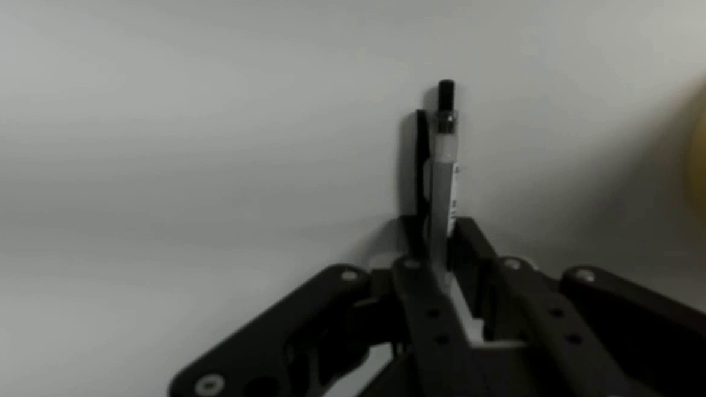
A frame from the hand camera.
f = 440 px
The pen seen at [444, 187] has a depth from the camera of 0.16 m.
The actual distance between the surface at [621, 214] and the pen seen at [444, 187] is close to 0.07 m.
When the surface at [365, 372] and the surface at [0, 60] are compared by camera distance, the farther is the surface at [365, 372].
